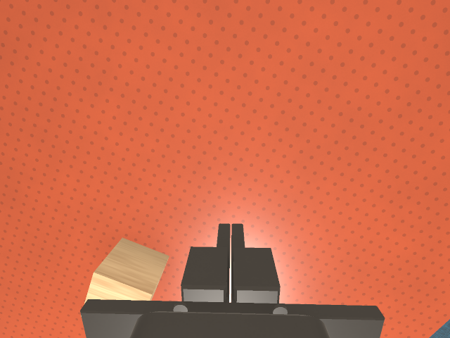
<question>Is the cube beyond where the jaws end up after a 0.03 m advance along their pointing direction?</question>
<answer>Yes</answer>
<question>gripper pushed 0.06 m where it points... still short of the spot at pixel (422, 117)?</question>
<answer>Yes</answer>
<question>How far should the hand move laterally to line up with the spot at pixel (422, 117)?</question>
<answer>About 0.154 m right, I think.</answer>
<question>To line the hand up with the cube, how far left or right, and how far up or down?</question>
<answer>0.089 m left and 0.072 m down, then it's aligned.</answer>
